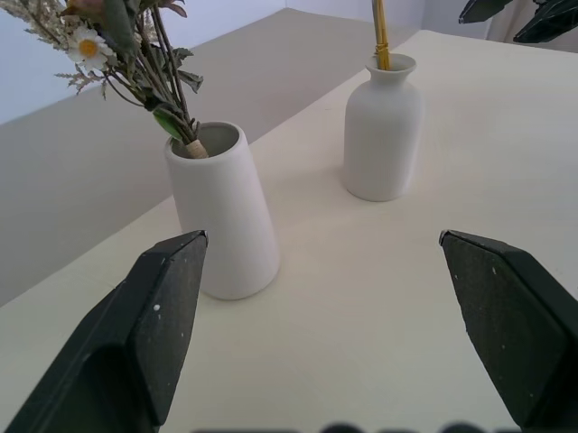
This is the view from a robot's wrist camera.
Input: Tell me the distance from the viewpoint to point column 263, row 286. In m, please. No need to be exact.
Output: It's roughly 0.30 meters from the lens.
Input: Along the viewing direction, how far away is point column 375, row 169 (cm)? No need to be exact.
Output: 35 centimeters or so.
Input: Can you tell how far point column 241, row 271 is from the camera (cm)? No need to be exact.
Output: It's 28 centimeters away.
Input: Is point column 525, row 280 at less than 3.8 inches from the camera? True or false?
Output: True.
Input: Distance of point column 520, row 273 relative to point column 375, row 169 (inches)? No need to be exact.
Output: They're about 12 inches apart.
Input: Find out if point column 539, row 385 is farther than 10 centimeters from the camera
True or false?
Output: False.
